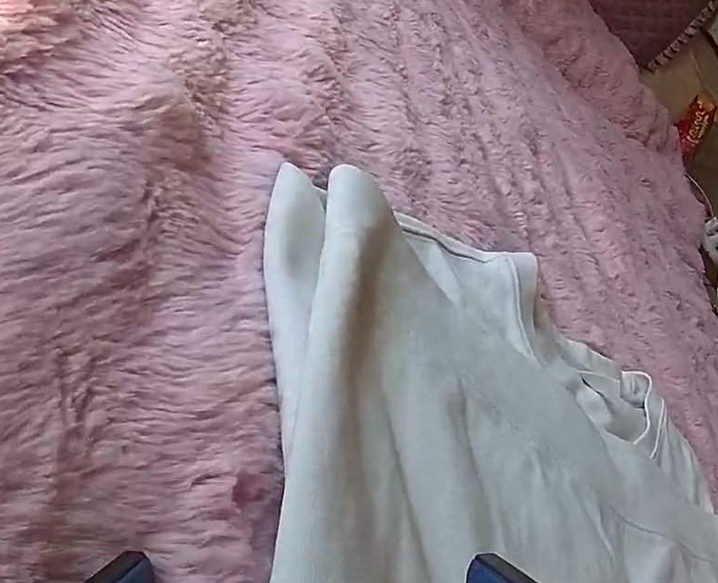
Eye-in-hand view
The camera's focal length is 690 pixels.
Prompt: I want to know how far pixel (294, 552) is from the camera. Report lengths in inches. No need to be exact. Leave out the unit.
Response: 6

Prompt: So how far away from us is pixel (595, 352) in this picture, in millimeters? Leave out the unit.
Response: 470

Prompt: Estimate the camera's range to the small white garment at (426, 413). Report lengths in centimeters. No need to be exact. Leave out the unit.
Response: 26

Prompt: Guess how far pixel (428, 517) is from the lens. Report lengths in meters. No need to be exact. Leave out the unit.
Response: 0.23

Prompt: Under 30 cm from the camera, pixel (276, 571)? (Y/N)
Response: Y

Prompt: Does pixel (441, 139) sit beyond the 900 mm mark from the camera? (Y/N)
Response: N

